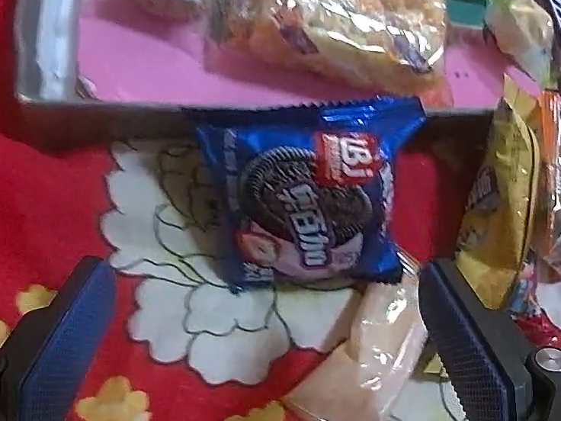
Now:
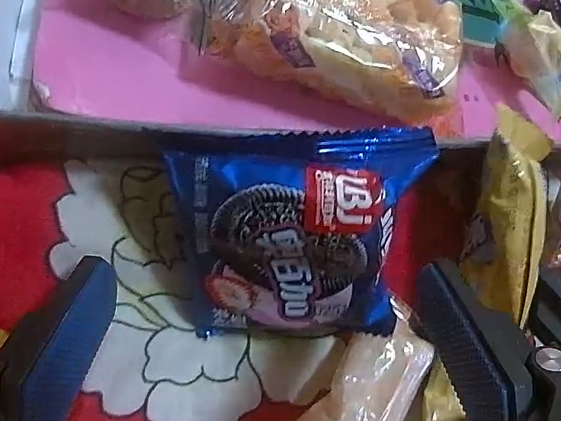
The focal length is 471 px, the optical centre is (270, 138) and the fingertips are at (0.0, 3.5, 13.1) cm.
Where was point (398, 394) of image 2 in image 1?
[410, 337]
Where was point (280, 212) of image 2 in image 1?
[296, 170]
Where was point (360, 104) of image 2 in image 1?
[360, 83]
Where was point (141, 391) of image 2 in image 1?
[183, 341]
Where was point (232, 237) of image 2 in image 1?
[258, 194]
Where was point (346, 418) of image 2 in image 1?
[365, 358]
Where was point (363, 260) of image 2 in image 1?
[368, 207]
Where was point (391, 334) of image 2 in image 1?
[400, 283]
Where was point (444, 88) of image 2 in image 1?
[432, 65]
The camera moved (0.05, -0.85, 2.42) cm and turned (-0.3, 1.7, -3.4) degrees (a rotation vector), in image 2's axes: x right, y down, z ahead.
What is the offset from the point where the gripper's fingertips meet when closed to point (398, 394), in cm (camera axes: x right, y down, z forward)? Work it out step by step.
Match in image 1: (410, 337)
Lens distortion: too large to triangulate
Depth ~ 12.7 cm
Right of the camera ~ 4.0 cm
Down from the camera ~ 8.0 cm
From the fingertips = (right, down, depth) - fingertips = (4.0, 8.0, 12.7) - (0.0, 3.5, 13.1) = (4.0, 4.5, -0.4) cm
Between the fingers? no
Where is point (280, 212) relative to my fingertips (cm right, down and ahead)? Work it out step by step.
Match in image 1: (296, 170)
Lens distortion: small
With the camera's turn undone = (296, 170) rotated by (0.3, -1.7, 3.4) degrees = (280, 169)
Disparity in y = 169 - 212 = -43 px
Pixels from centre = 169 - 138 = 31 px
Depth = (focal length * move down - pixels from centre * move ahead) / disparity = (471 * (-0.85) - 31 * 2.42) / (-43) = (-400.35 - 75.02) / (-43) = -475.37 / (-43) = 11.1 cm
Right of the camera = (x - centre x) * depth / focal length = (280 - 270) * 11.1 / 471 = 0.2 cm
Down from the camera = (y - centre y) * depth / focal length = (212 - 138) * 11.1 / 471 = 1.7 cm
From the fingertips = (right, down, depth) - fingertips = (0.2, 1.7, 11.1) - (0.0, 3.5, 13.1) = (0.2, -1.8, -2.0) cm
Between the fingers? no
